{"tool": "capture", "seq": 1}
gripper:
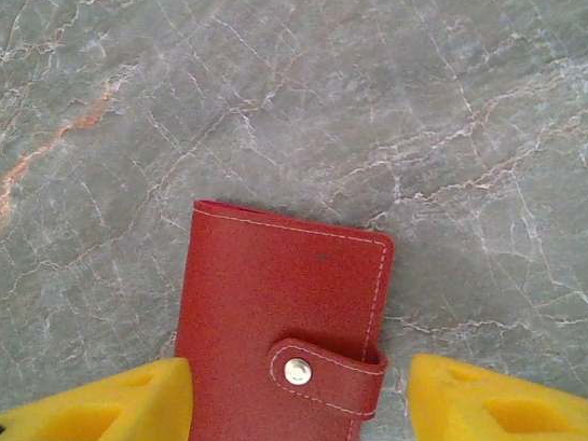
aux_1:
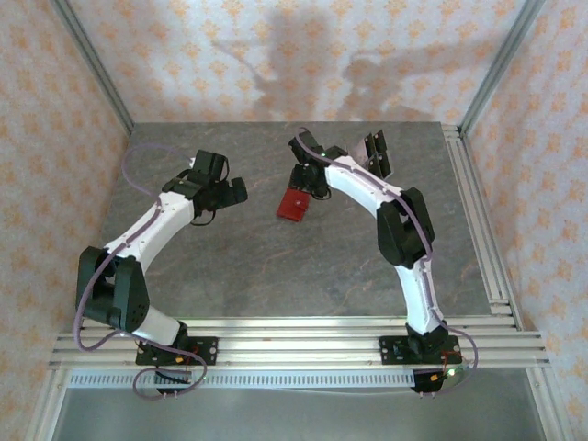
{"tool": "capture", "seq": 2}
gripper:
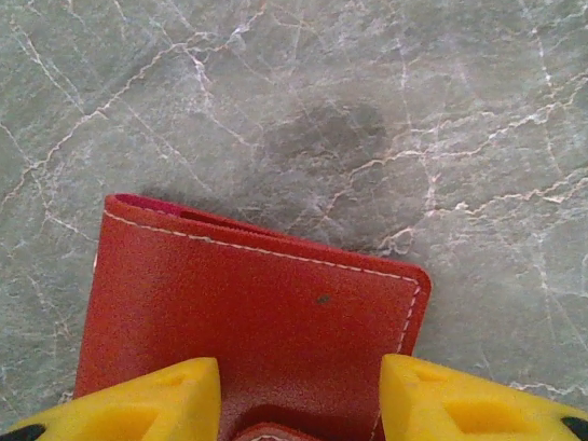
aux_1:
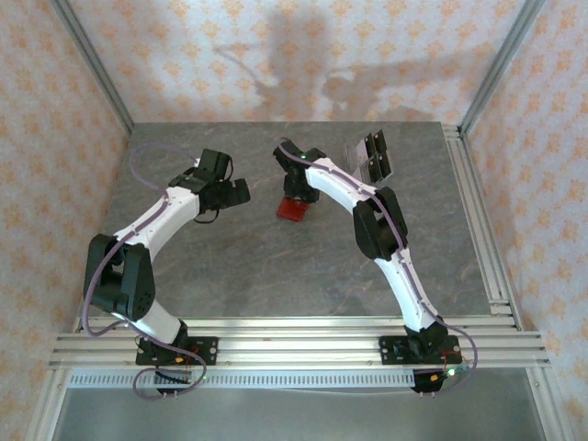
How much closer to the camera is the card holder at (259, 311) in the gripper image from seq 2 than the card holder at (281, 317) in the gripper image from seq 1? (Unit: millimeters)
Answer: 60 millimeters
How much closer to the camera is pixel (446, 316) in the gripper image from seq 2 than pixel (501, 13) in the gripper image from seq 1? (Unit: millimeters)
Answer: 32 millimeters
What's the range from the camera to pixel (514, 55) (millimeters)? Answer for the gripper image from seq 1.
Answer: 139 millimeters
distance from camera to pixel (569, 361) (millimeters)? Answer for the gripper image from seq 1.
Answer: 144 millimeters
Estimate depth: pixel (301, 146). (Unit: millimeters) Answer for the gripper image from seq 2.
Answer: 102 millimeters
